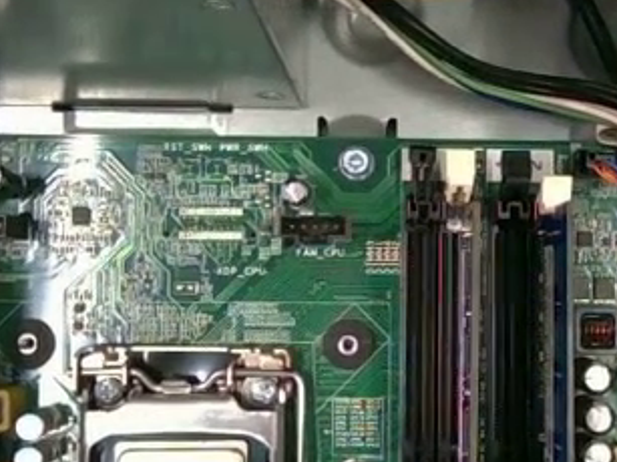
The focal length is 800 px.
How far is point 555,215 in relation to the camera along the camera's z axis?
0.17 meters

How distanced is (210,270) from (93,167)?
37 mm

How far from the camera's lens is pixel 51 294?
19.8cm

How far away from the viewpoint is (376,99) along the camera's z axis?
0.20 metres

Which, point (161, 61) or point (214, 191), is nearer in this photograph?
point (161, 61)

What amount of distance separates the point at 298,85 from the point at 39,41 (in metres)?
0.06

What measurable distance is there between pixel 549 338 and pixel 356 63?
8.6cm

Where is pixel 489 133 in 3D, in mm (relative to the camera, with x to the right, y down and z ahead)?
(46, -25, 198)

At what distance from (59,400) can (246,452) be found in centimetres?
4.6

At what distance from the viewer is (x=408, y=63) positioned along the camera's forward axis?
0.666ft

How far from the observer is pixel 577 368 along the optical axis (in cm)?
17.6

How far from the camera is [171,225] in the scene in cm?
19.6

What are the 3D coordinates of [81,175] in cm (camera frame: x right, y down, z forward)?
(-5.3, -1.3, 19.9)

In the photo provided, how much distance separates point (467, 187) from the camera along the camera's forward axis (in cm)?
17.6

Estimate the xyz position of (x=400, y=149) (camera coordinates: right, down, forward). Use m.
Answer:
(0.023, -0.020, 0.192)

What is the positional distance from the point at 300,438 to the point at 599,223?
0.09 meters

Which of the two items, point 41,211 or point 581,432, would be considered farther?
point 41,211

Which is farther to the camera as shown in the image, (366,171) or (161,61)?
(366,171)

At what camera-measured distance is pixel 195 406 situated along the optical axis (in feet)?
0.62

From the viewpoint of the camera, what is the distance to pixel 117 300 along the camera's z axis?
196 mm

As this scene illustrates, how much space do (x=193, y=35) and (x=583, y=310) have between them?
0.10 meters
